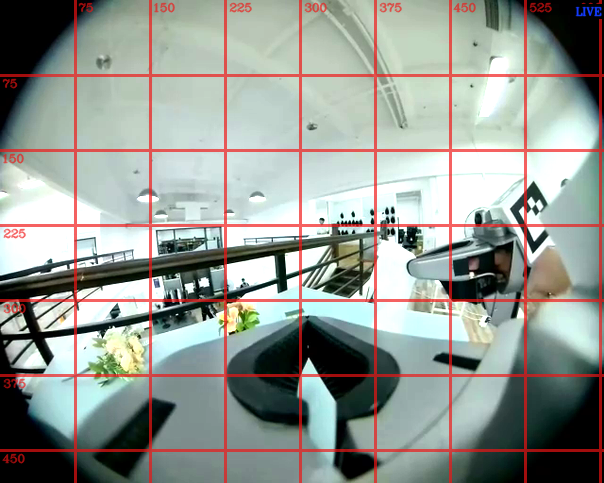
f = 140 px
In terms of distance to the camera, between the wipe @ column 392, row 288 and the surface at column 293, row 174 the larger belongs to the surface at column 293, row 174.
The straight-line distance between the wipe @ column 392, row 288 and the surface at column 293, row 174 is 462 cm.
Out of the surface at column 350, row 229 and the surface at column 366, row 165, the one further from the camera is the surface at column 350, row 229.
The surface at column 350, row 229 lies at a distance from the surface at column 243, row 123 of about 462 cm.
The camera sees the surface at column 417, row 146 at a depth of 217 cm.
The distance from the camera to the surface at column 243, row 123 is 226 cm.
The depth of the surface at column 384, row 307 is 18 cm.
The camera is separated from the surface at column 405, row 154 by 237 cm.
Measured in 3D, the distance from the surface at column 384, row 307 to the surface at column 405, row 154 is 361 cm.
